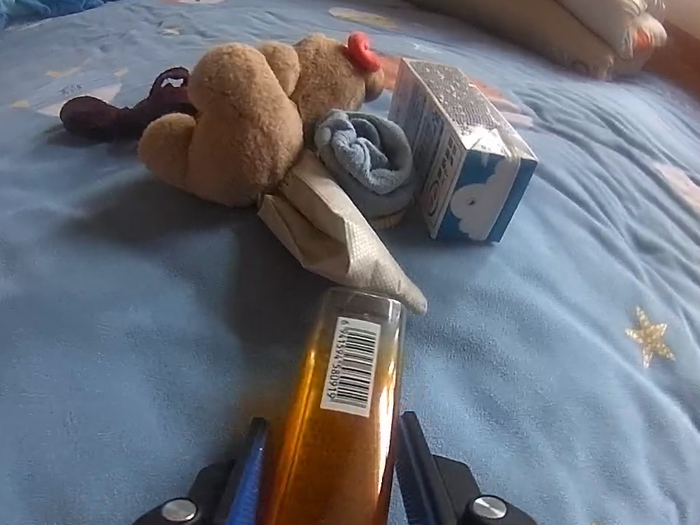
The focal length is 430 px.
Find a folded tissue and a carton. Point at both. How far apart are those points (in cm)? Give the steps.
Folded tissue: pixel (339, 232), depth ≈ 14.2 cm
Carton: pixel (459, 162), depth ≈ 16.2 cm
Gap in the image plane ≈ 6.0 cm
Depth gap = 16.2 - 14.2 = 2.0 cm
Total distance = √(gap in the image plane² + depth gap²) = √(6.0² + 2.0²) = 6.3 cm
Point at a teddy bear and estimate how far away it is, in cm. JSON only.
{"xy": [247, 127], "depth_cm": 15.2}
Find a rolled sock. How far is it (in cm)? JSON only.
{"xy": [367, 162], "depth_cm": 16.5}
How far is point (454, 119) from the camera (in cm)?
16.9
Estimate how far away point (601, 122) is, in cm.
39.6
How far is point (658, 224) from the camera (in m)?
0.275
